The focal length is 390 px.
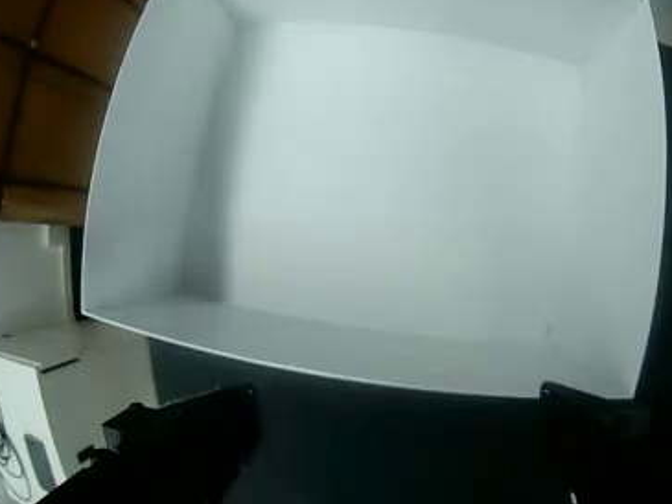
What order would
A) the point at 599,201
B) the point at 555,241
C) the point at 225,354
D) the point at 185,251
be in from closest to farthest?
the point at 225,354 → the point at 599,201 → the point at 555,241 → the point at 185,251

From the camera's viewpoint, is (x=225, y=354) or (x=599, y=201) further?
(x=599, y=201)

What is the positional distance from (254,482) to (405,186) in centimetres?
34.5

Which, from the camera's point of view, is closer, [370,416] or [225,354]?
[225,354]

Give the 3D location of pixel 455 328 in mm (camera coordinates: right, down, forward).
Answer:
(105, 68, 329)

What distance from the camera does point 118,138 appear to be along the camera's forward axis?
9.73 inches

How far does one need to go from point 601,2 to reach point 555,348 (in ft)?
0.995

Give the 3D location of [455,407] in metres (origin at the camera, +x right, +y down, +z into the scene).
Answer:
(0.108, 0.146, 0.330)

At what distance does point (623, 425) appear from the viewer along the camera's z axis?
0.057 meters

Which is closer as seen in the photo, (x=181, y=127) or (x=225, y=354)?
(x=225, y=354)

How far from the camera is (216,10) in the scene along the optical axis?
31.6cm

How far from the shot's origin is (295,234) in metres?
0.350

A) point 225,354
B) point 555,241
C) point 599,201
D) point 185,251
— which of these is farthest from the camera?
point 185,251

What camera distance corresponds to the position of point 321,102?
0.346 m

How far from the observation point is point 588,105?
287mm

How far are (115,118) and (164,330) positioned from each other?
154 mm

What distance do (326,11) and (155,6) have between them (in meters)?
0.166

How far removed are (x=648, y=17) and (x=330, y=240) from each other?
1.066 ft

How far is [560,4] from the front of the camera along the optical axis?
0.226m

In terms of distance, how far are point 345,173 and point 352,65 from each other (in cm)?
10.8

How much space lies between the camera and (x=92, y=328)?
3.939ft

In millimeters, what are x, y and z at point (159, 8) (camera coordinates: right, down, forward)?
(-147, -188, 239)

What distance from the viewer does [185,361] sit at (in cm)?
37.3
